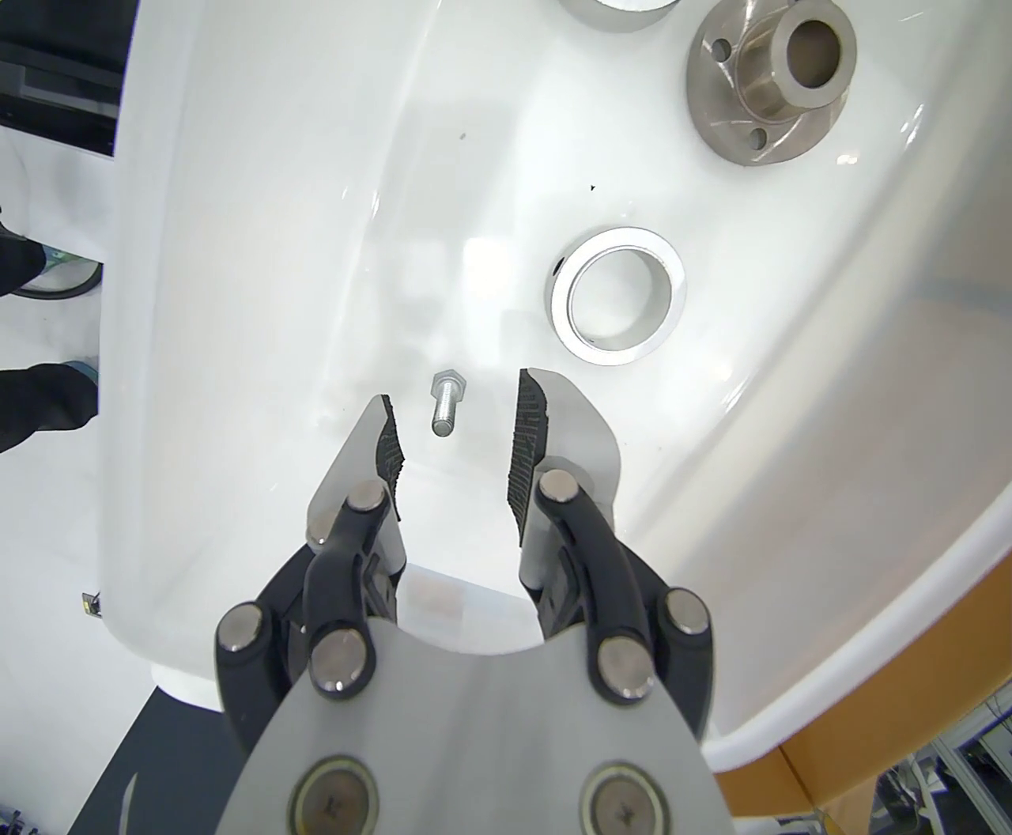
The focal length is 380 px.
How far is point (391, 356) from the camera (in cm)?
15.9
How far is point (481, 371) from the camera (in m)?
0.16
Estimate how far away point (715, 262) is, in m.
0.14
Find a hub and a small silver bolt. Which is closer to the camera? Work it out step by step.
Hub: pixel (770, 87), depth ≈ 9.9 cm
Small silver bolt: pixel (447, 401), depth ≈ 15.0 cm
Comparison: 9.9 < 15.0
Answer: hub
